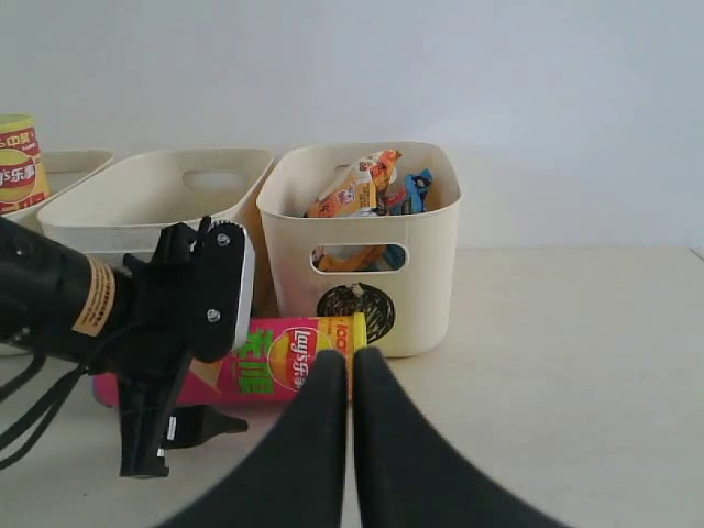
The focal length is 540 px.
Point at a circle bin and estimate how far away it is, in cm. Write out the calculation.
Location: (404, 301)
Opposite edges: (268, 249), (454, 249)
Apparent size = 454 - 268 = 186 px
Real size ≈ 15.8 cm
Distance from the camera = focal length * real size / apparent size = 540 * 15.8 / 186 = 45.9 cm
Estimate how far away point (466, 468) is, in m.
0.073
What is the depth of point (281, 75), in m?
0.611
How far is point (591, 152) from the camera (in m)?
0.621
